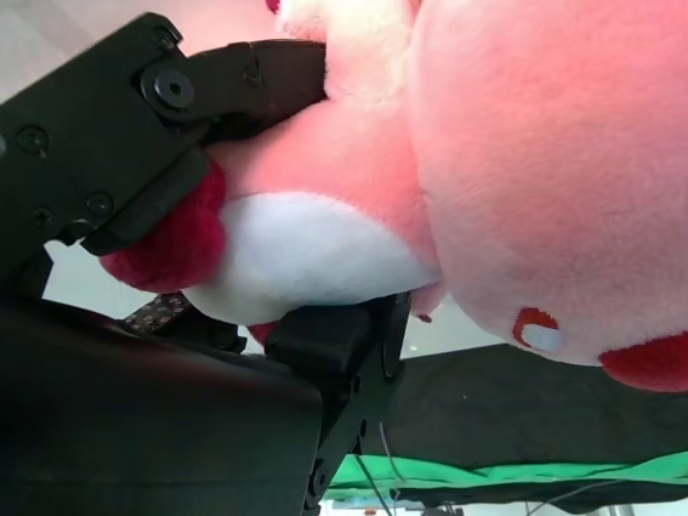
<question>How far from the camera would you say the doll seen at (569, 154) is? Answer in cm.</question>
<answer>7.5 cm.</answer>
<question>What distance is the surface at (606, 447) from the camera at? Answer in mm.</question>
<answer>542 mm.</answer>
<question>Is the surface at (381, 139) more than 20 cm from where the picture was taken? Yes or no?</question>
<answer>No.</answer>
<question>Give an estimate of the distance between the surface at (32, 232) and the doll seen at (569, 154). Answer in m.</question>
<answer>0.082 m.</answer>
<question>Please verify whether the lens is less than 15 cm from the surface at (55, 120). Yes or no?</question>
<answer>Yes.</answer>
